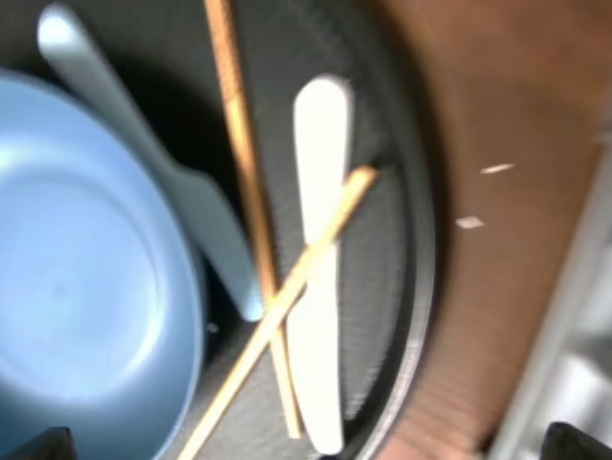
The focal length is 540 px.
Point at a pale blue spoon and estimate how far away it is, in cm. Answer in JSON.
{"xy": [141, 144], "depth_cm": 24.6}
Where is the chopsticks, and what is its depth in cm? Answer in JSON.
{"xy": [255, 194], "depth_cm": 24.0}
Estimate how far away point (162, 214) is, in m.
0.244
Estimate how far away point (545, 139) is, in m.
0.214
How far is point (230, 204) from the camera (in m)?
0.245
